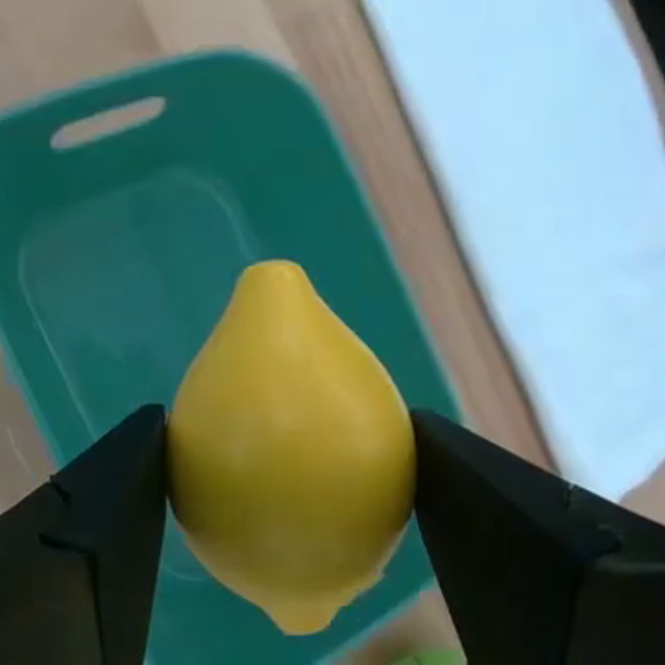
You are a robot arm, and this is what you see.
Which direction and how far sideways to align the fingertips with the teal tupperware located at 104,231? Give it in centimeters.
left 5.8 centimeters
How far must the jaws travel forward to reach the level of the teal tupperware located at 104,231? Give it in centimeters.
10.1 centimeters
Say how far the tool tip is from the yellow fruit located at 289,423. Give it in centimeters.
1.7 centimeters
